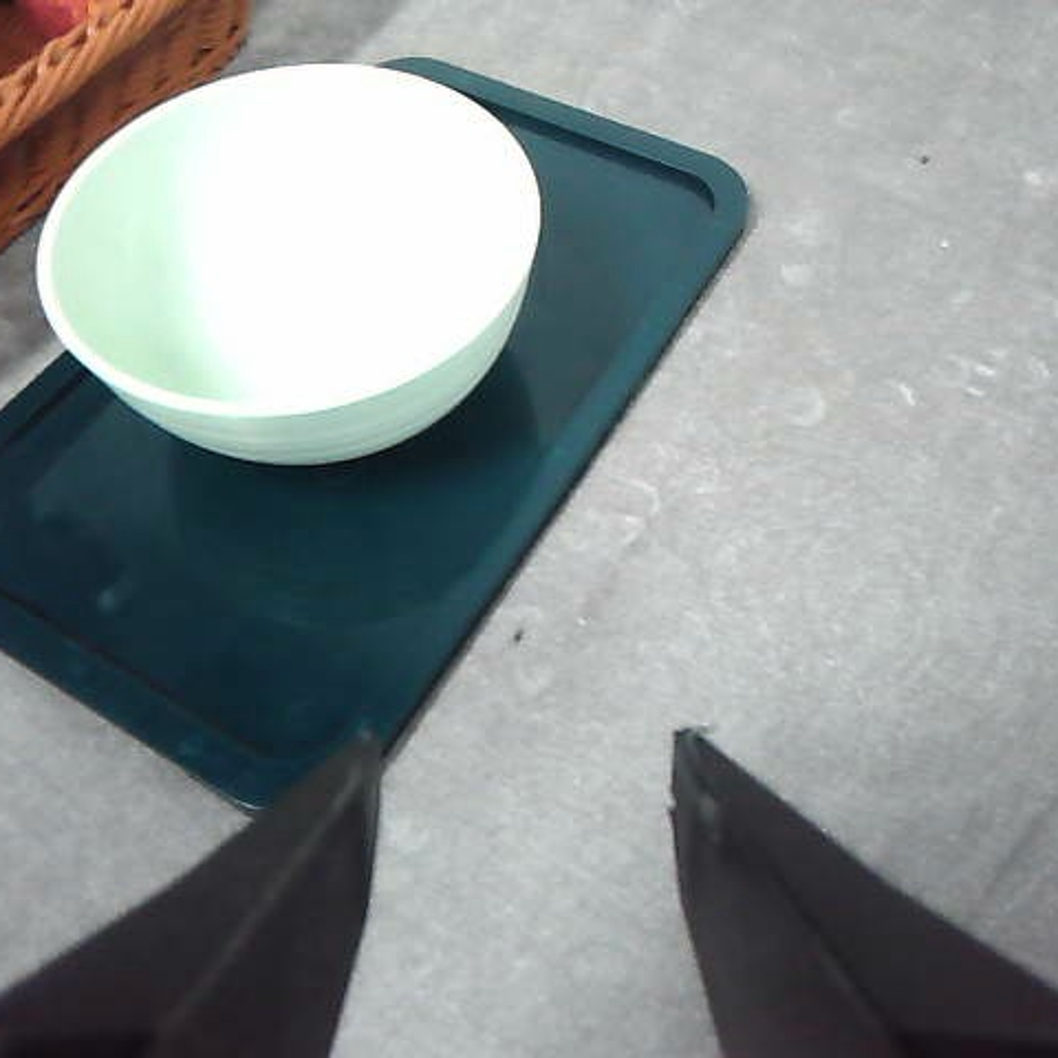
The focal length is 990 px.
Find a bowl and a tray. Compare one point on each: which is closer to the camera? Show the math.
Bowl: at (285, 263), depth ≈ 31.7 cm
Tray: at (245, 611), depth ≈ 27.3 cm
Comparison: 27.3 < 31.7
Closer to the camera: tray
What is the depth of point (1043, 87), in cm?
38.4
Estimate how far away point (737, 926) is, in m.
0.095
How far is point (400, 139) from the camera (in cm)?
30.1
